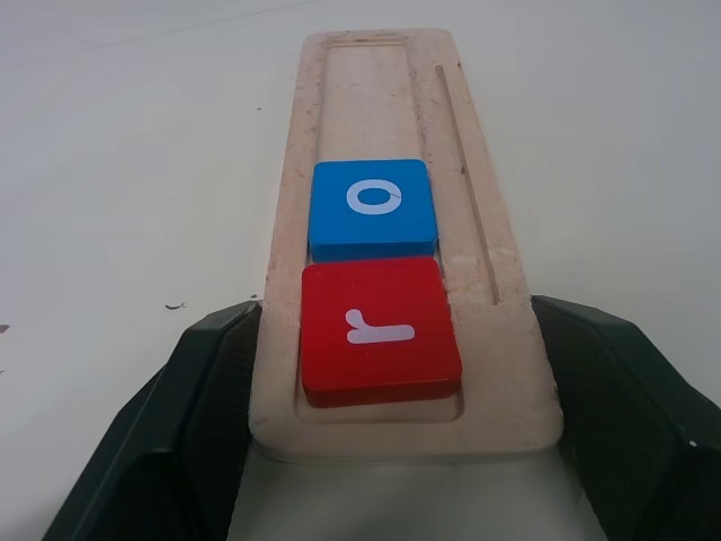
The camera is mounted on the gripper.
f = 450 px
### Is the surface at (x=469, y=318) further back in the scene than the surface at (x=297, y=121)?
no

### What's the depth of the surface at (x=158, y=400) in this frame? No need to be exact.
Maybe 65 millimetres.

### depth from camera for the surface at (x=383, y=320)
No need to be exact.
The depth is 93 millimetres.

